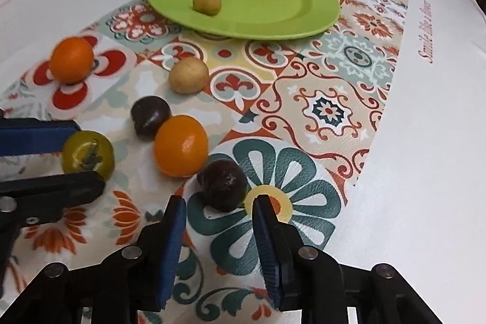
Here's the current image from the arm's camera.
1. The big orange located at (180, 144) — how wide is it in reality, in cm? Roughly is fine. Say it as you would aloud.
Three centimetres.
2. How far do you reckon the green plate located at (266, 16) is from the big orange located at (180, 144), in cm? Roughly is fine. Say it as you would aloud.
Eighteen centimetres.
